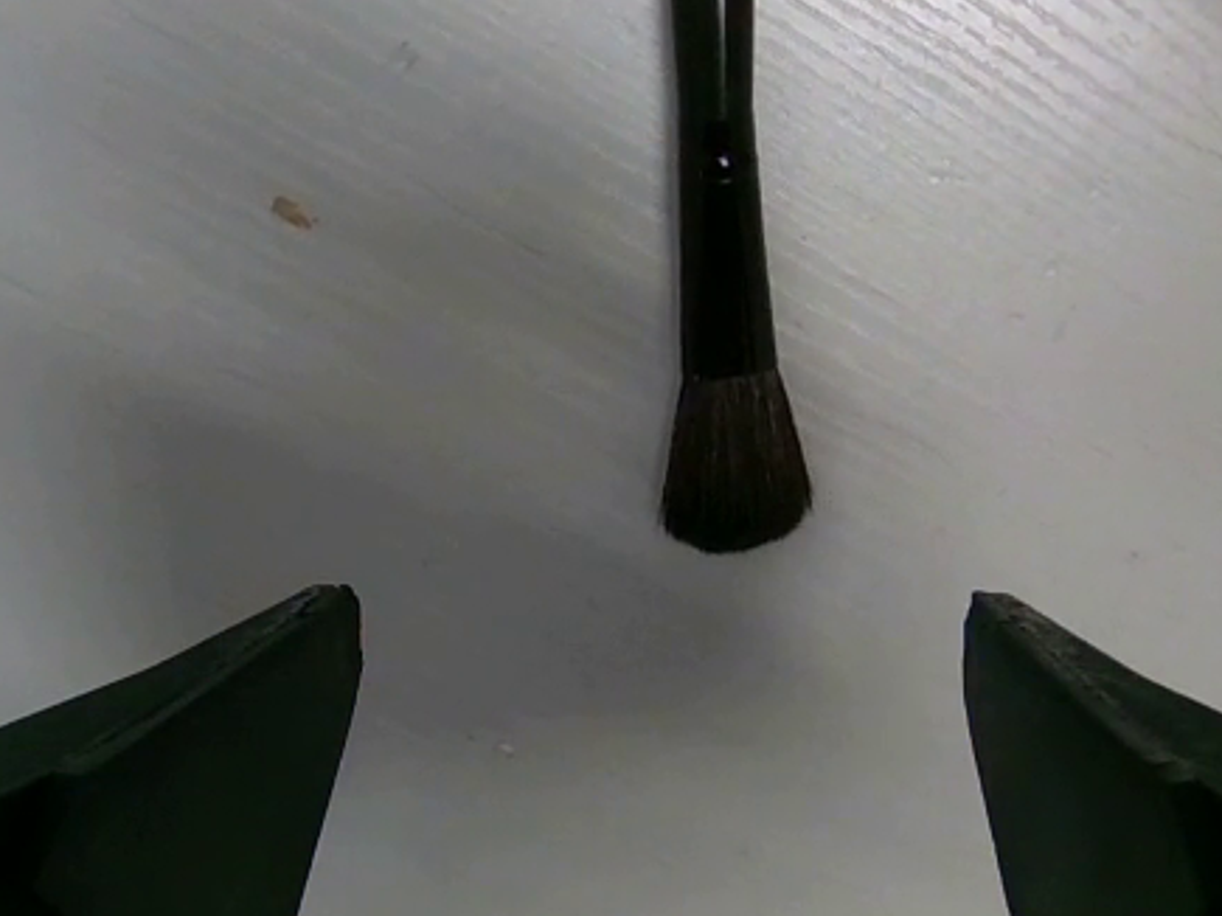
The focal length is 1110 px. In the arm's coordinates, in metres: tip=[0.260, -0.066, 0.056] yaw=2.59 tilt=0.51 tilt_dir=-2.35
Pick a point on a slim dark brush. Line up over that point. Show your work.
Slim dark brush: pixel (737, 479)
Spot straight below the gripper: (634, 490)
Gap right in the picture ≈ 0.017 m
Gap up in the picture ≈ 0.006 m
Picture right, in the arm's axes = (cos(yaw), sin(yaw)) = (cos(2.59), sin(2.59)) = (-0.852, 0.524)
Picture up, in the arm's axes = (-sin(yaw), cos(yaw)) = (-0.524, -0.852)
Move = gap right × picture right + gap up × picture up = 0.017 × (-0.852, 0.524) + 0.006 × (-0.524, -0.852) = (-0.018, 0.004) m
Target = tip + move = (0.260, -0.066) + (-0.018, 0.004) = (0.242, -0.062) m
Length of the move = √((-0.018)² + 0.004²) = 0.018 m
Lined up already (within 0.02 m)? 0.018 < 0.02, so yes
